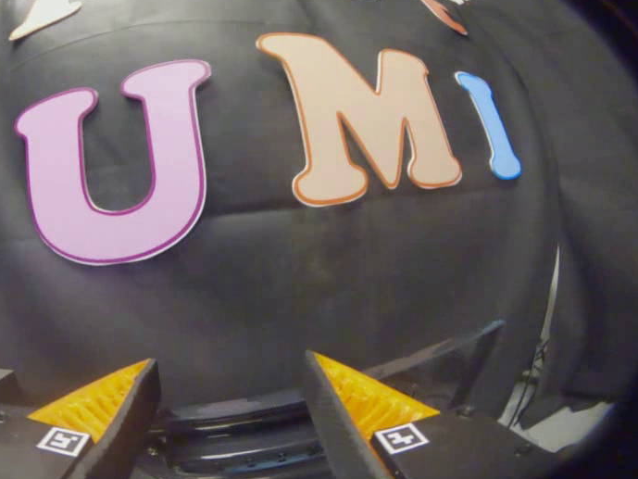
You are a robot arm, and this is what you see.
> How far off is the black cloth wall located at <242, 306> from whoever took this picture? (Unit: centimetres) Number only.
36.1
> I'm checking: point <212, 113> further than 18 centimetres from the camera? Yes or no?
Yes
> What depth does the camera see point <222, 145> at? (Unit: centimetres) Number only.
34.7
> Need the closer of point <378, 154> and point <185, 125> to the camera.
point <185, 125>
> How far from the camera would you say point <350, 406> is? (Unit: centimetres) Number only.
9.7
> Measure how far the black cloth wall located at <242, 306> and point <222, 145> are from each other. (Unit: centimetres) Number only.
23.2
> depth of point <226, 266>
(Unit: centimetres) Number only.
35.4
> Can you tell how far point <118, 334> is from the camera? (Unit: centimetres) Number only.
31.4
